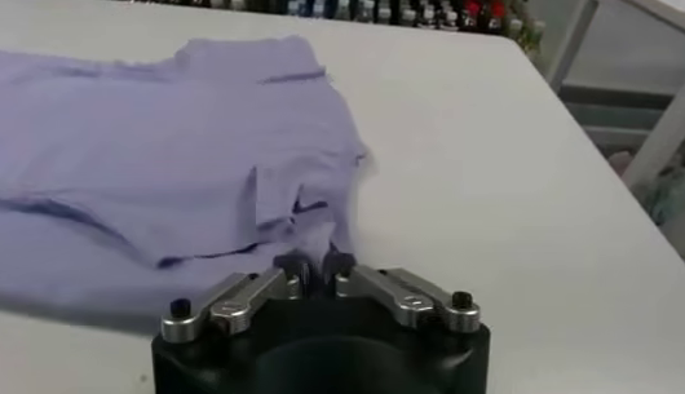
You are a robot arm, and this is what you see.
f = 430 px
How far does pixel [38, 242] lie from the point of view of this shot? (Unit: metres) Approx. 0.270 m
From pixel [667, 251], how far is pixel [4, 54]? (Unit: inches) Approx. 26.3 in
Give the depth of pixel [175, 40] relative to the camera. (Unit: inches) Approx. 21.3 in
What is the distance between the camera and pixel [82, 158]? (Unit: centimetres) Approx. 33.3 cm
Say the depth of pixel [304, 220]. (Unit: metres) Approx. 0.300 m
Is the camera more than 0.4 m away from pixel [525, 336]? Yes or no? No
